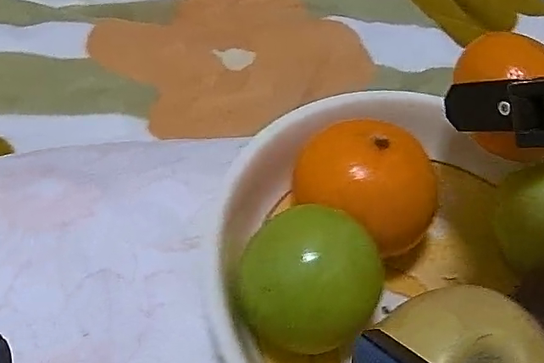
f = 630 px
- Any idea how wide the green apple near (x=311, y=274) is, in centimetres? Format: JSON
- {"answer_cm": 5}
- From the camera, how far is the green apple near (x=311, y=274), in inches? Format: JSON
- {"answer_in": 8}
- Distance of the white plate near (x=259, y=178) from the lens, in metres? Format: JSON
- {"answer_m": 0.26}
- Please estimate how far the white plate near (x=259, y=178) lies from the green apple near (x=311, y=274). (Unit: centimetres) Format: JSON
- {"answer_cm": 7}
